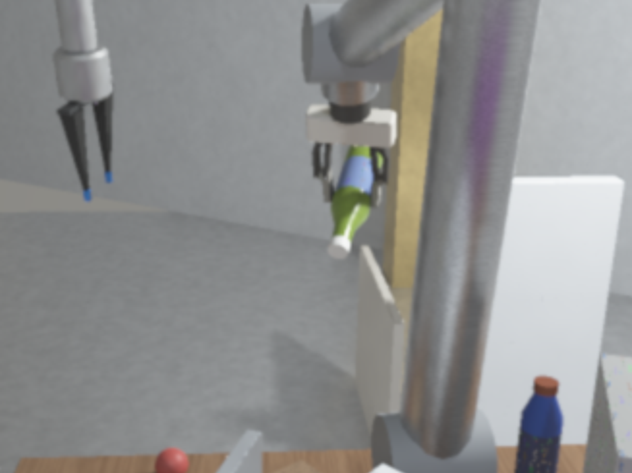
### Which is closest to the camera between pixel x=478, y=336 and the bottle at x=350, y=199? Reply in plain English.
In the depth comparison of pixel x=478, y=336 and the bottle at x=350, y=199, the closer one is pixel x=478, y=336.

### How long would a straight line from pixel x=488, y=460 to the bottle at x=350, y=199 be? A rough figure will do. Reply in plain English.
The real-world distance between pixel x=488, y=460 and the bottle at x=350, y=199 is approximately 0.50 meters.

### How far away does pixel x=435, y=371 sit from the point where this was shot? A rough figure will do. Reply in plain English.
The depth at pixel x=435, y=371 is 0.81 meters.

### Which is the more distant of pixel x=343, y=195 and pixel x=488, y=460? Reply in plain English.
Depth comparison of pixel x=343, y=195 and pixel x=488, y=460: the farther is pixel x=343, y=195.

